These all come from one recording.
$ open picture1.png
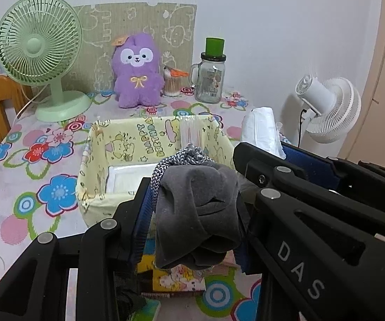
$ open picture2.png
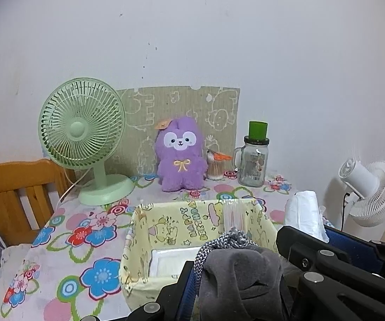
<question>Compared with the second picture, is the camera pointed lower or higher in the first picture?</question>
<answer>lower</answer>
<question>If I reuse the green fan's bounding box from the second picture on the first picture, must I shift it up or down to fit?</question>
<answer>up</answer>
